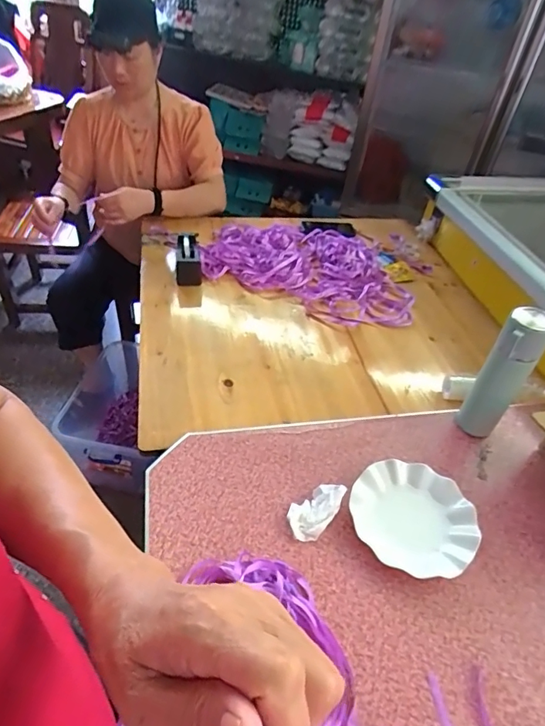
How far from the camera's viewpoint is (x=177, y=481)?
708mm

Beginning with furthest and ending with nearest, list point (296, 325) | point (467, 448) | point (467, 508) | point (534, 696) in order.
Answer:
1. point (296, 325)
2. point (467, 448)
3. point (467, 508)
4. point (534, 696)

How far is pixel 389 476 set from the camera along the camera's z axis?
0.729 metres

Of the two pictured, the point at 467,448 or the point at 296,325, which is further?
the point at 296,325

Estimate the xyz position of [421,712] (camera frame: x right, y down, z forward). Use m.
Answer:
(0.168, 0.396, 0.511)

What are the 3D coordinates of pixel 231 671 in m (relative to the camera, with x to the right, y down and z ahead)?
(-0.015, 0.112, 0.164)

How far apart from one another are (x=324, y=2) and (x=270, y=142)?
2.081 feet

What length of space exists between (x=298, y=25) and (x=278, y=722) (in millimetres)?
2762

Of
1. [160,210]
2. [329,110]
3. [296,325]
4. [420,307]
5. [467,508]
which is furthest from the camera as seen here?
[329,110]

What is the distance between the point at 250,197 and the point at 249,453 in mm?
2180

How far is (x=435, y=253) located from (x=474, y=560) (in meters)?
0.927

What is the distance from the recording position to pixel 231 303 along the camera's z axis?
1144mm

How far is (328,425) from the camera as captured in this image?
2.668ft

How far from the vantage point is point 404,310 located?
3.745 ft

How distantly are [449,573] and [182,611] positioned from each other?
1.774ft

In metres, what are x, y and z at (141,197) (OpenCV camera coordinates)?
(-0.351, -0.441, 1.255)

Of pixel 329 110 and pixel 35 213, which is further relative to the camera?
pixel 329 110

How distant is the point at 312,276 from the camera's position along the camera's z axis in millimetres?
1232

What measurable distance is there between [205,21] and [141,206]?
5.616 ft

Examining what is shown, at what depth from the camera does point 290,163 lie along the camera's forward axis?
248.0cm

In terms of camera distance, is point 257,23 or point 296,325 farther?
point 257,23

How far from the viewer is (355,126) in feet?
7.469

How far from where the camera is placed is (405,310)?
1.142 meters
